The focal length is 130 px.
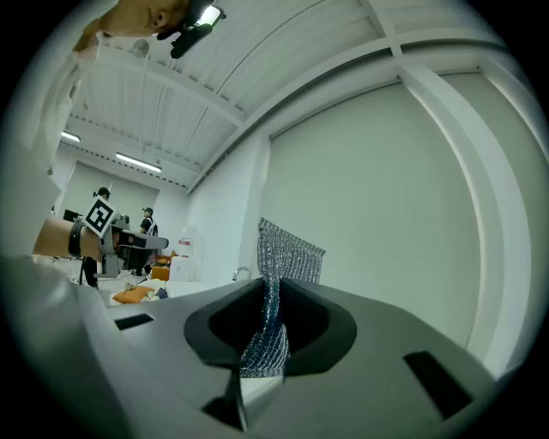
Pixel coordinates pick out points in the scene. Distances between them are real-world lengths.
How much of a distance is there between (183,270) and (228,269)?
1.093 metres

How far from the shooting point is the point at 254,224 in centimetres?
122.9

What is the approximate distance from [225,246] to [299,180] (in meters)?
0.990

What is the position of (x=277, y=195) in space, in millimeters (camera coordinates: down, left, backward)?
(-178, -37, -1184)

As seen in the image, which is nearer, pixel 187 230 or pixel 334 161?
pixel 334 161

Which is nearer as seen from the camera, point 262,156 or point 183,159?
point 262,156

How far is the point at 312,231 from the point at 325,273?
276 millimetres

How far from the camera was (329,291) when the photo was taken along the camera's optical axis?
7.3 centimetres

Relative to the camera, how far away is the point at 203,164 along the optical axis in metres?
2.710

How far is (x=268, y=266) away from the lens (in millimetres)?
110

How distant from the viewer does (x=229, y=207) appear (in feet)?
4.792

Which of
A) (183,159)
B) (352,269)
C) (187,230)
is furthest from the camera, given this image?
(183,159)

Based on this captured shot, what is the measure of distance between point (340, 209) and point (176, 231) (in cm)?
450.1

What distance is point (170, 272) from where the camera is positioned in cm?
148.8

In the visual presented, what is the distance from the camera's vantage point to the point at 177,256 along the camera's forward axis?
161.3 centimetres

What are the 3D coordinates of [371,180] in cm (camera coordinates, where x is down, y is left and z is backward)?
(-20.8, -58.8, -65.1)

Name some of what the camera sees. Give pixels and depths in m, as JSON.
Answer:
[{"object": "scrubber", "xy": [286, 249], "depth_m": 0.118}]

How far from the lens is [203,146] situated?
2.165 meters
